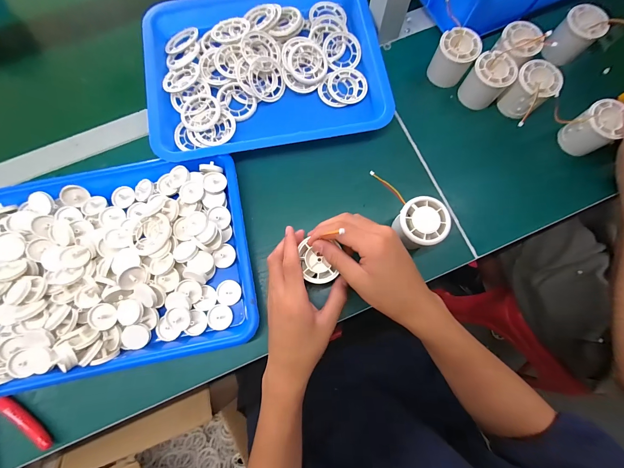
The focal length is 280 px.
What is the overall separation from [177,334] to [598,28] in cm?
69.1

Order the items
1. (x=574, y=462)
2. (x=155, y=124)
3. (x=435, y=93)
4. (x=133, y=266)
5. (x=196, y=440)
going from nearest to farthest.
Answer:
(x=574, y=462) < (x=133, y=266) < (x=155, y=124) < (x=435, y=93) < (x=196, y=440)

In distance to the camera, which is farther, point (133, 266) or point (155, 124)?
point (155, 124)

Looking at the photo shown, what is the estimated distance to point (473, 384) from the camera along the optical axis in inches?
12.24

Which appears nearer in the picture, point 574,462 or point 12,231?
point 574,462

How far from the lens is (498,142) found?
17.85 inches

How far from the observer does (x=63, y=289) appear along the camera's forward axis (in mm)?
349

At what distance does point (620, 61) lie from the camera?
0.412m

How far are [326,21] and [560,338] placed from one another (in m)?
0.698

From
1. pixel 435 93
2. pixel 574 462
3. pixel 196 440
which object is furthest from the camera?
pixel 196 440

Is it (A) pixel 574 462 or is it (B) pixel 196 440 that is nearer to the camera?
(A) pixel 574 462

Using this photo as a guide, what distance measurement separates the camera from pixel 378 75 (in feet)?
1.320

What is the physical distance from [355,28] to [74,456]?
3.348 ft

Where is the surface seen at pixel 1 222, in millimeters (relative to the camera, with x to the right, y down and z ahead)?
(-396, -15, 363)

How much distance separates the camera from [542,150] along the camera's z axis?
1.413ft

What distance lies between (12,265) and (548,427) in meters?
0.622

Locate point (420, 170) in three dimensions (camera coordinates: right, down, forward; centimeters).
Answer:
(15.5, -9.1, 40.8)

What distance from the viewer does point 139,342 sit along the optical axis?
341 millimetres

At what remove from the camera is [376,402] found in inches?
15.82

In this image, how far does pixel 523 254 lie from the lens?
0.560m

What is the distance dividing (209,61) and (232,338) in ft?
1.276

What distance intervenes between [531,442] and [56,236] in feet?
1.949

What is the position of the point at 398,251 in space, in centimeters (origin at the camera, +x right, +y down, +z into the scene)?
(8.6, 1.7, 28.3)
